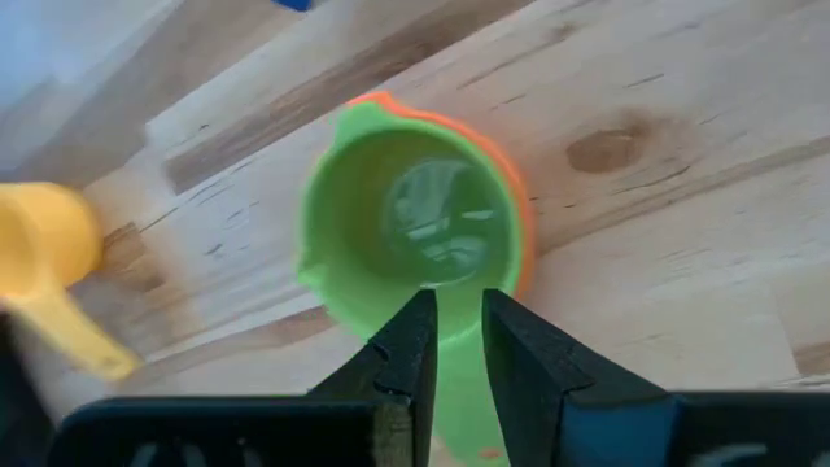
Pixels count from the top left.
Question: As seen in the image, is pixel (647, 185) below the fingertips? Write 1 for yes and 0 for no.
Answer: 0.

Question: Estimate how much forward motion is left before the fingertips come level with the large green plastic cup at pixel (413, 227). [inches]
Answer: 3.3 inches more.

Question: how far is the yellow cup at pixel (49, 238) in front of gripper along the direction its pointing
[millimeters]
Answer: Roughly 125 millimeters ahead of the tips.

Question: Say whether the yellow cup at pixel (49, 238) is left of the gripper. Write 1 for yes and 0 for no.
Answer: 1

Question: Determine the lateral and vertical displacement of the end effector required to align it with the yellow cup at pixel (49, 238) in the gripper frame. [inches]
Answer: The gripper should go 8.8 inches left and 1.2 inches down.

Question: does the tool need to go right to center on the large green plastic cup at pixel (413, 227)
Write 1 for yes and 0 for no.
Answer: 0

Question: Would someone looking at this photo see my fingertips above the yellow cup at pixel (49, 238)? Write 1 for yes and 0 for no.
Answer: 0.

